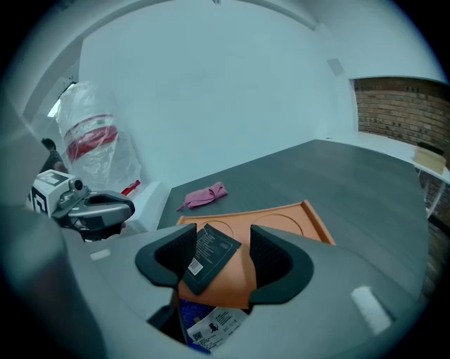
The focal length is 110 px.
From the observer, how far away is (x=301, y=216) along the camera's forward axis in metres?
0.141

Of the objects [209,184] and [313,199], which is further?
[209,184]

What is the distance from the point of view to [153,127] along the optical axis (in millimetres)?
436

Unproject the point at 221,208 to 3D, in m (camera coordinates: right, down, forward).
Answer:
(-0.008, 0.102, 0.323)

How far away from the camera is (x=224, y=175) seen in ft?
1.787

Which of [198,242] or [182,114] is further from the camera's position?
[182,114]

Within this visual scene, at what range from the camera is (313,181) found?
11.74 inches

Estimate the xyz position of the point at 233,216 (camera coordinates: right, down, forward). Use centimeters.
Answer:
(1.6, 7.3, 18.5)

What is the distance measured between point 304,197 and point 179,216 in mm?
402

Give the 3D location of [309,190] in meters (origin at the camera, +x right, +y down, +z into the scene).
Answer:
(0.258, 0.046, 0.271)

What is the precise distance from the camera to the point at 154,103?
1.293 ft

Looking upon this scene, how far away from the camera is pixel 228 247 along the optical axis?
13.5 cm

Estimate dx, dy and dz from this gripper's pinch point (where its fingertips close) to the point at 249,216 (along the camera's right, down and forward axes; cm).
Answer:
(5.0, 1.7, 6.9)

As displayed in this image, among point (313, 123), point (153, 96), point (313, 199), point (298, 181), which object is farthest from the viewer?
point (313, 123)

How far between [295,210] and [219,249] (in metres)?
0.136

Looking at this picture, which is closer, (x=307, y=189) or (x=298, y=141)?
(x=307, y=189)

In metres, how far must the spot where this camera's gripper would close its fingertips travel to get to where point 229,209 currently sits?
0.211

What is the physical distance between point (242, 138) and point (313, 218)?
52.7cm

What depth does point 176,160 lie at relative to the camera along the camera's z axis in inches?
20.77

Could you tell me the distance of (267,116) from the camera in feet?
1.831

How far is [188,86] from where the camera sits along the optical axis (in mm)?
406

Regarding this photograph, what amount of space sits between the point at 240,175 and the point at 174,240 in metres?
0.449

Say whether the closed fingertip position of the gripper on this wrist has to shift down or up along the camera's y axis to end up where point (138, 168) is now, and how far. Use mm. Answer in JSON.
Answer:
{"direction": "up", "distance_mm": 80}

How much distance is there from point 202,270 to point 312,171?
46.9 centimetres

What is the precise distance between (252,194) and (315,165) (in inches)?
12.64

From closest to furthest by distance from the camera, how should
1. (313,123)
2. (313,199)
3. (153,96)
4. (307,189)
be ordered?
1. (313,199)
2. (307,189)
3. (153,96)
4. (313,123)

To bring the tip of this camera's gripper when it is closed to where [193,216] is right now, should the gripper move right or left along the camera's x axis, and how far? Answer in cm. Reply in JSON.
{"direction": "left", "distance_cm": 9.1}
